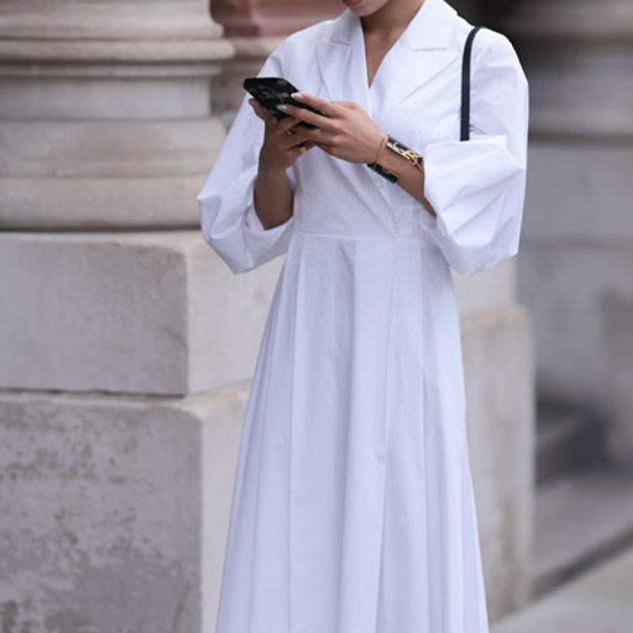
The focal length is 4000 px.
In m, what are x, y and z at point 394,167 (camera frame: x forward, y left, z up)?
(7.25, -0.14, 0.27)

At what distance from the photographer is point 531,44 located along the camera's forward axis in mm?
15224

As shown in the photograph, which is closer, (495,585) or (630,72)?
(495,585)

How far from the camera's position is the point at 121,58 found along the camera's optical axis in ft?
30.6

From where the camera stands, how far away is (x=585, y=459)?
14.9 m

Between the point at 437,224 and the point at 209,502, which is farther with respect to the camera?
the point at 209,502

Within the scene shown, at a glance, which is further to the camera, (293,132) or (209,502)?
(209,502)

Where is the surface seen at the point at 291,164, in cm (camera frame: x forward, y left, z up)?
(748, 5, 28)

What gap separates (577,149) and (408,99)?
7.50 m

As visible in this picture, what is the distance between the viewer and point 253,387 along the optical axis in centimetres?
772

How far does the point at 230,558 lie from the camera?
762 cm

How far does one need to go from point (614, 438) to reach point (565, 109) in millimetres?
1248

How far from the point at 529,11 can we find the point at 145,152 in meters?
6.06

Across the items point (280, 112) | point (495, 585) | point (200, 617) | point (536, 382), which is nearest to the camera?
point (280, 112)

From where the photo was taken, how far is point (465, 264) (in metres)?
7.33

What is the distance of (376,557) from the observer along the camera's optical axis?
744 centimetres

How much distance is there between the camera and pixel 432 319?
7.55 metres

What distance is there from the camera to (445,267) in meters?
7.59

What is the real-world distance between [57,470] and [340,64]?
5.98 feet

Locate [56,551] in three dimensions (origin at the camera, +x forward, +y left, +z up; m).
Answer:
(9.09, 0.59, -0.54)

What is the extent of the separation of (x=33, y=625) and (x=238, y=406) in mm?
690

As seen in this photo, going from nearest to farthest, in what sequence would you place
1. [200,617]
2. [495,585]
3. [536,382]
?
1. [200,617]
2. [495,585]
3. [536,382]

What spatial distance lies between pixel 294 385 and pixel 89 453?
1.56 metres
